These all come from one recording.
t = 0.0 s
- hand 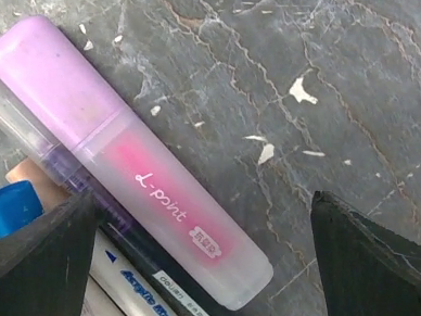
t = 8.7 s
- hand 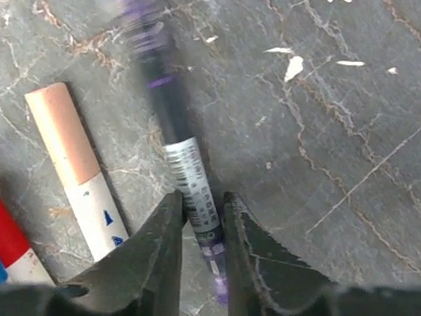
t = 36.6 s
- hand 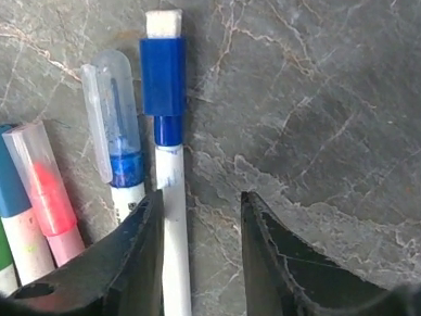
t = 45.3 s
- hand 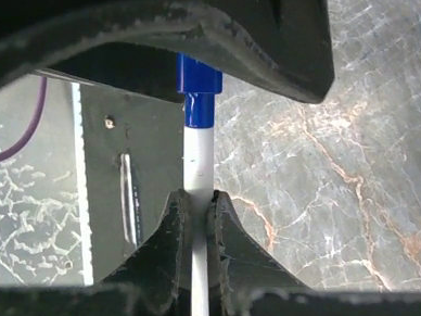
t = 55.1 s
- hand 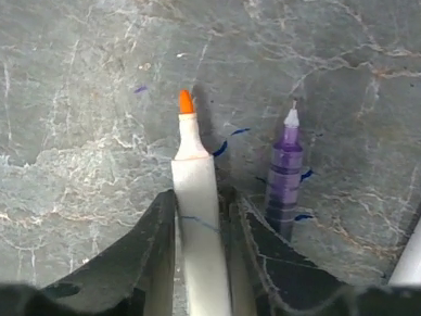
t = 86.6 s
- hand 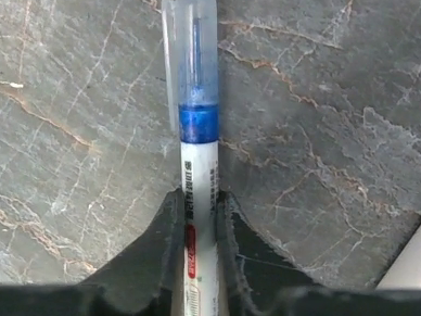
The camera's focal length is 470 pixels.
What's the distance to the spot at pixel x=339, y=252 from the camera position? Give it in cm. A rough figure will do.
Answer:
16
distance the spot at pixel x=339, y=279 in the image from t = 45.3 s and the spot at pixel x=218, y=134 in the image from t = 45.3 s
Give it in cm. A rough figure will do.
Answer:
13
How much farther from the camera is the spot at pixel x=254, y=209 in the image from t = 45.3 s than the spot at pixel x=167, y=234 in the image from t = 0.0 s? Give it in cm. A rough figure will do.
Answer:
16
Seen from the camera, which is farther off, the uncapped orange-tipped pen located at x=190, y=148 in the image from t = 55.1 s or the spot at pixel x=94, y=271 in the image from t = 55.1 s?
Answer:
uncapped orange-tipped pen located at x=190, y=148 in the image from t = 55.1 s
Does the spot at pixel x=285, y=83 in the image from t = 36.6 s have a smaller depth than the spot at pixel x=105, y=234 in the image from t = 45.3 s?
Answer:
yes
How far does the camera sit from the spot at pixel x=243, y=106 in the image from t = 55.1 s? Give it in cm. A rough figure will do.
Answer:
14
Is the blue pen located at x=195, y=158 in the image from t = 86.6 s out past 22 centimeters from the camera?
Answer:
no
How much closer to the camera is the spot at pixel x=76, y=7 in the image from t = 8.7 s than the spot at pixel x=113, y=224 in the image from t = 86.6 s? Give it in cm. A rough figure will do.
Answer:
2
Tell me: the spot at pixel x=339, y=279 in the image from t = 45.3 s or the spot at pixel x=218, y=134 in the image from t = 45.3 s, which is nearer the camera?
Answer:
spot at pixel x=339, y=279 in the image from t = 45.3 s
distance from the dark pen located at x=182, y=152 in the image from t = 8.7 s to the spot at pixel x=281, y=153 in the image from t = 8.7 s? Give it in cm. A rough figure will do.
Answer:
3
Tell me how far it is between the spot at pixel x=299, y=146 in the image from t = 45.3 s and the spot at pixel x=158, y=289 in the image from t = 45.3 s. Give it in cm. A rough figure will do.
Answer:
24
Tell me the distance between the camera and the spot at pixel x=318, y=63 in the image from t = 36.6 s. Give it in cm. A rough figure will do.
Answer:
14
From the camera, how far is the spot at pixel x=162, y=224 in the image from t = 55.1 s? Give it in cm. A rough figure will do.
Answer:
13
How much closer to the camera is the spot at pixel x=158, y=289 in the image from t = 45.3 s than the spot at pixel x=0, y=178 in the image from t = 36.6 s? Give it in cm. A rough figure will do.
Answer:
8
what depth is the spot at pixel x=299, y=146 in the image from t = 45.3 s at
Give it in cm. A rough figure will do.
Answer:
30
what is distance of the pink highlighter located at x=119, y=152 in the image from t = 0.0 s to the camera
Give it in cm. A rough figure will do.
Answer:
15
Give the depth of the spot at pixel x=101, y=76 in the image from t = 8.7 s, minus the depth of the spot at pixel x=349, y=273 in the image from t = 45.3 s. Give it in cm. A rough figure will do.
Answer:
-14
